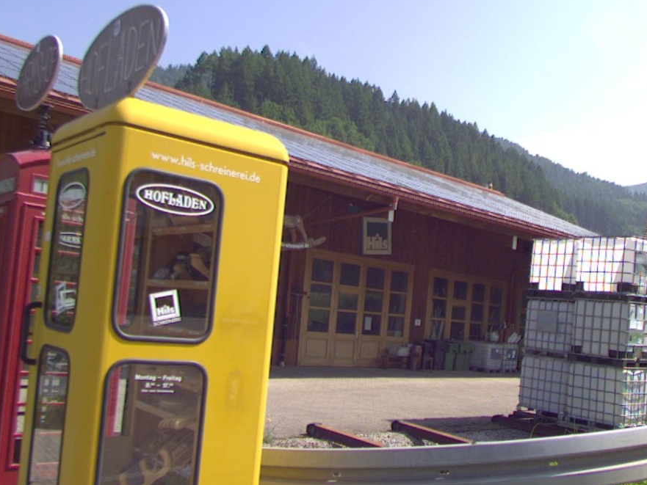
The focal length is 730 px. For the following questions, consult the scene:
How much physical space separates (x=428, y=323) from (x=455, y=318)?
6056mm

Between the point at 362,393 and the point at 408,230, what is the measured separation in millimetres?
9713

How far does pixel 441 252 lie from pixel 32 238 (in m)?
22.3

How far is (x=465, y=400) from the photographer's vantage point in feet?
57.9

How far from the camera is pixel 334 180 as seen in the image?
17.8 metres

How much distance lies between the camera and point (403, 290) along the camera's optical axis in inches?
1012

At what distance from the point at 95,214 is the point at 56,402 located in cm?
202

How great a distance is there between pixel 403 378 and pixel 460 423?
7.11m

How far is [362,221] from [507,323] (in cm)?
793

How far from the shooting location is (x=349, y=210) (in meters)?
23.9

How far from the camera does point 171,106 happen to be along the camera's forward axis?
3.66 meters

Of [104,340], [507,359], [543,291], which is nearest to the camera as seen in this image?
[104,340]

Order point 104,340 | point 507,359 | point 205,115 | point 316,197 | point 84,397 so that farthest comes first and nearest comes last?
point 507,359 > point 316,197 > point 84,397 > point 104,340 > point 205,115

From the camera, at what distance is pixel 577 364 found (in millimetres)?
13549

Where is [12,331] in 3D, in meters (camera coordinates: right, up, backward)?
(-2.38, -0.66, -5.70)

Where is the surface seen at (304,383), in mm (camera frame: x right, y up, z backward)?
(-457, -3407, -18169)

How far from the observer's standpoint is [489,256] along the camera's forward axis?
1147 inches

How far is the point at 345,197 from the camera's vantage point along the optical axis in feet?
68.6

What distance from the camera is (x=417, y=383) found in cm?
2034

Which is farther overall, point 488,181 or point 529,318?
point 488,181

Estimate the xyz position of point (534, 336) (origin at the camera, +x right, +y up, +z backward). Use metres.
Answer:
(4.32, -1.85, -14.60)

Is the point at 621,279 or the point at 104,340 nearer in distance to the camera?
the point at 104,340

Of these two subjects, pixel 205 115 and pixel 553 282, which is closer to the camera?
pixel 205 115
